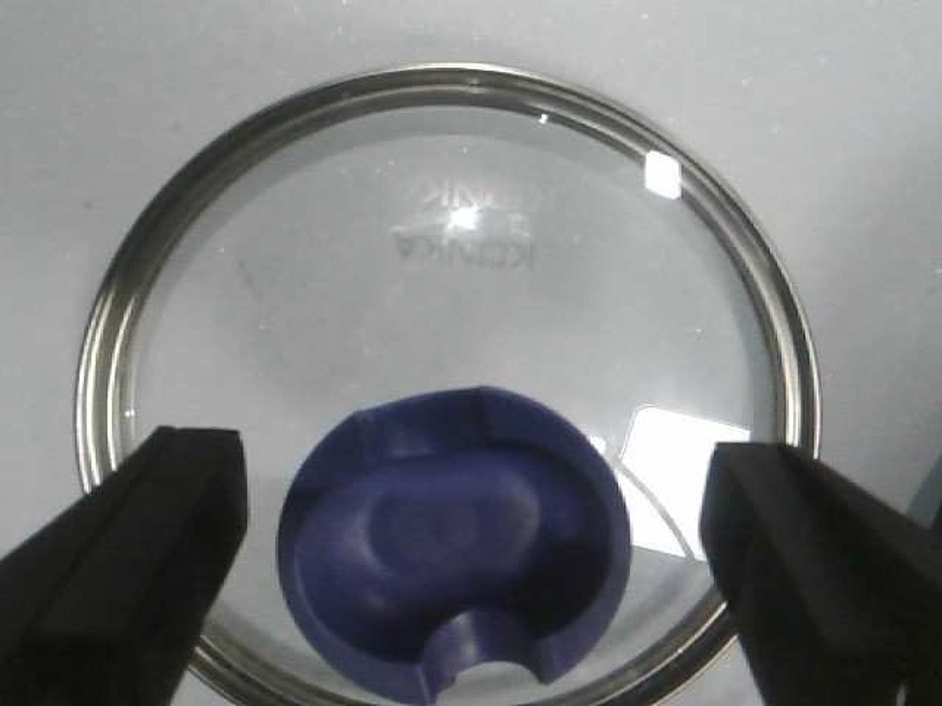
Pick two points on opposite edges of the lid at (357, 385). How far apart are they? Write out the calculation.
Physical span ≈ 17.6 cm
Edge pixels: (78, 385), (816, 385)
Apparent span = 816 − 78 = 738 px
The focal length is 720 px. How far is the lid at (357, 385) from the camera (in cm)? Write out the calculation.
Distance = focal length × physical span ÷ apparent span = 720 × 17.6 ÷ 738 = 17.2 cm
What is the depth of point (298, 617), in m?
0.125
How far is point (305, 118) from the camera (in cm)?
16.3
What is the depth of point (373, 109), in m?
0.165
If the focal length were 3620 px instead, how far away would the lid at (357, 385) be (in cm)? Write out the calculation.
Distance = focal length × physical span ÷ apparent span = 3620 × 17.6 ÷ 738 = 86.3 cm
